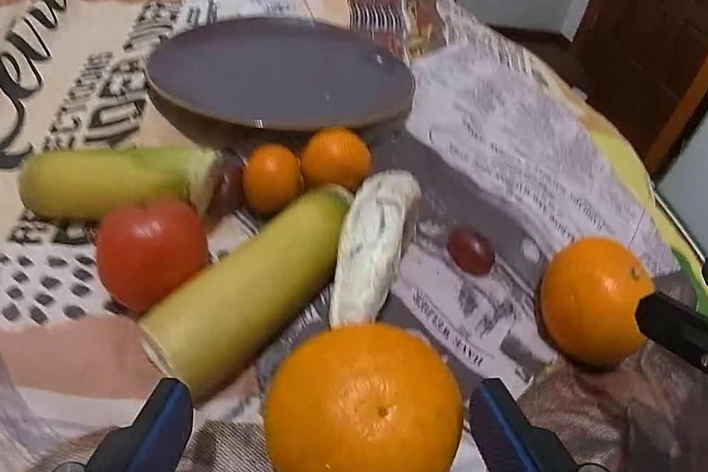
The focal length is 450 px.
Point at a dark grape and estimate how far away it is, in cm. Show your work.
Pixel: (471, 249)
Edges: (448, 239), (493, 262)
Span in the image = √((493 - 448)² + (262 - 239)²) = 51 px
Physical span ≈ 2.7 cm
Depth = focal length · physical span / span in the image = 450 · 2.7 / 51 = 23.8 cm
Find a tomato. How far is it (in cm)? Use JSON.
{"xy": [152, 251], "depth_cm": 16.2}
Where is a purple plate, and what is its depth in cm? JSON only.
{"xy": [282, 79], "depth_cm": 30.8}
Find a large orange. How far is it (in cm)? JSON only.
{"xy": [363, 421], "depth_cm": 11.8}
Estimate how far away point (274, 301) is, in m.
0.17
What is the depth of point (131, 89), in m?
0.28
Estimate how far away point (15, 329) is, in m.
0.16
